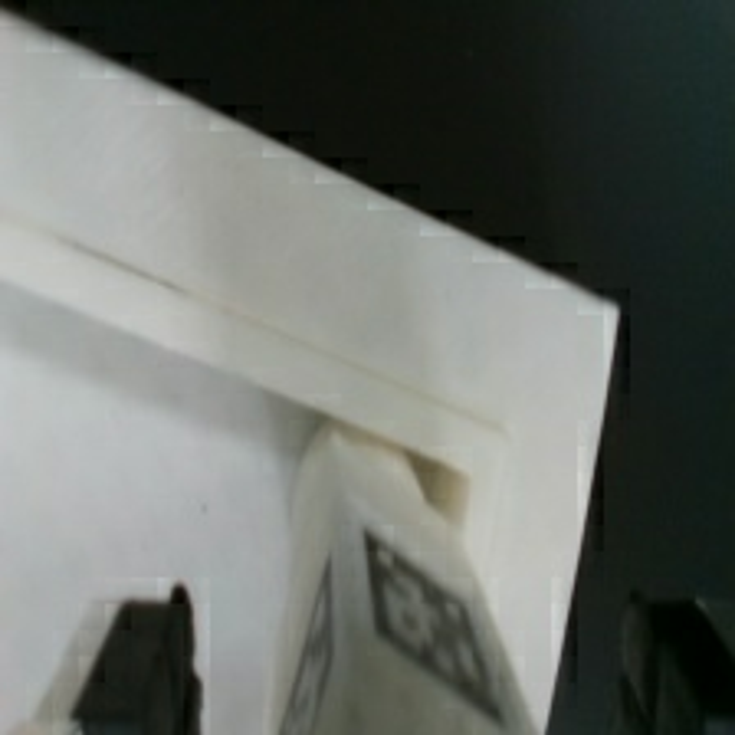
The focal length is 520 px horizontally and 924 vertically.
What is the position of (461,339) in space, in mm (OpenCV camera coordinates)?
(18, -3, 106)

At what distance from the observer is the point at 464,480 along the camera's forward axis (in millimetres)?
110

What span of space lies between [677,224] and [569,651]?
7.3 cm

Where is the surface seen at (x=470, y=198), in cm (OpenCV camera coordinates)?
(2.5, -2.4, 13.3)

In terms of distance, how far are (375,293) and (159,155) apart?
4.3 cm

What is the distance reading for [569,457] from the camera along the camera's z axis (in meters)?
0.11

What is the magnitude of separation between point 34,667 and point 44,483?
0.03 meters

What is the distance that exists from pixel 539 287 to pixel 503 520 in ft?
0.10

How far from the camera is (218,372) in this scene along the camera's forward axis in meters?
0.13

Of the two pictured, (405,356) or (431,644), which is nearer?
(431,644)

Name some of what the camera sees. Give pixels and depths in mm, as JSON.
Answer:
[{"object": "large white panel", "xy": [198, 395], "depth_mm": 126}, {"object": "white leg", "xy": [401, 608], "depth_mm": 74}]

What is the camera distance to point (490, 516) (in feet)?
0.36

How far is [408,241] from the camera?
10.2 centimetres

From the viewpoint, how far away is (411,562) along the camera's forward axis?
0.09 m

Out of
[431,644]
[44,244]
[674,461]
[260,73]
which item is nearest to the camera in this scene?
[431,644]

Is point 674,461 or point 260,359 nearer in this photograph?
point 260,359

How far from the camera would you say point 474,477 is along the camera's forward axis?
10.9cm

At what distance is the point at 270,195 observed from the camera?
0.10 meters
